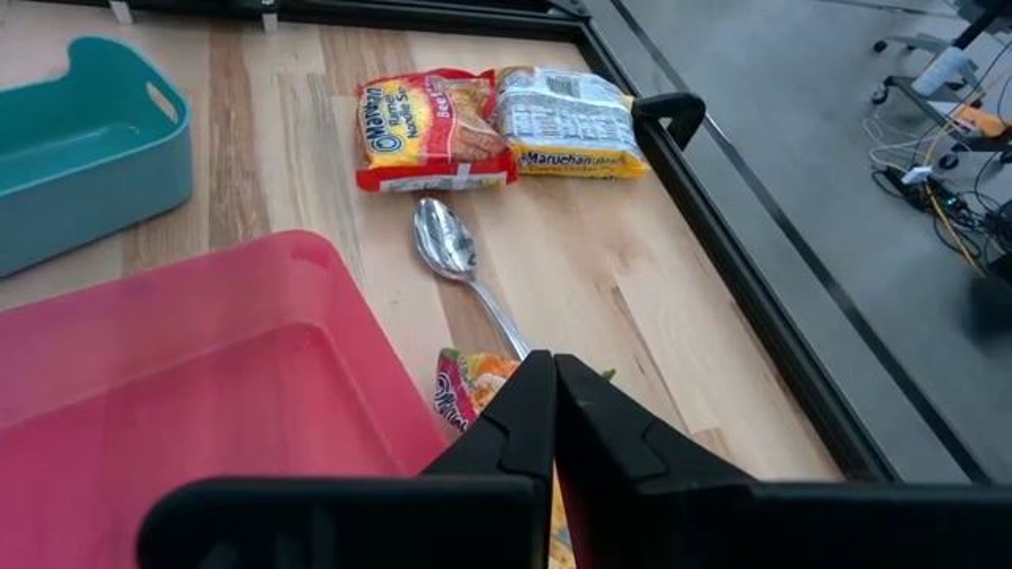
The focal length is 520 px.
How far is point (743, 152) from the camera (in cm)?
227.0
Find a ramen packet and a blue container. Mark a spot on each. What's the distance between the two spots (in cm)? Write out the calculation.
Ramen packet: pixel (434, 149), depth ≈ 35.0 cm
Blue container: pixel (68, 174), depth ≈ 24.4 cm
Offset across the image ≈ 16.5 cm
Depth offset = 35.0 - 24.4 = 10.6 cm
Straight-line distance = sqrt(offset across the image^2 + depth offset^2) = sqrt(16.5^2 + 10.6^2) = 19.6 cm
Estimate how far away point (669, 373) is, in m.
0.34
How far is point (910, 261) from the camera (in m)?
2.10
